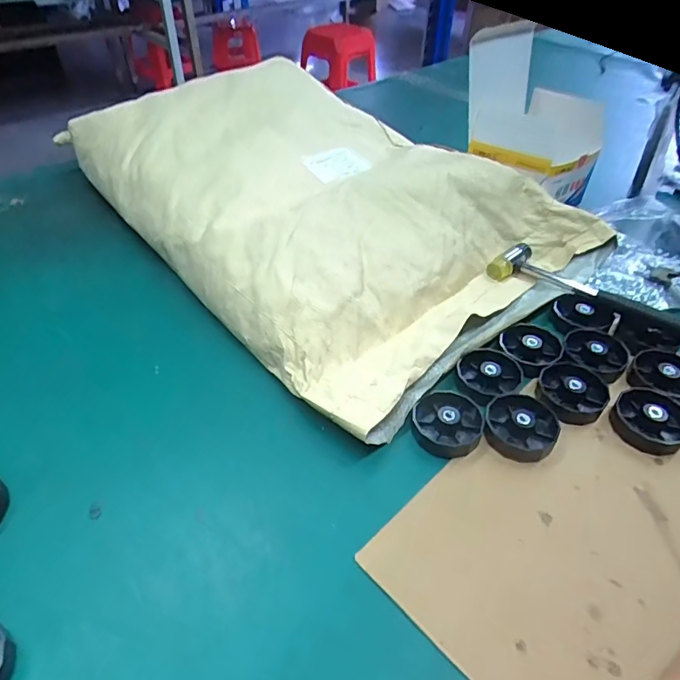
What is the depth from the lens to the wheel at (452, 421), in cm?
48.3
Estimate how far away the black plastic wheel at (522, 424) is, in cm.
48.1
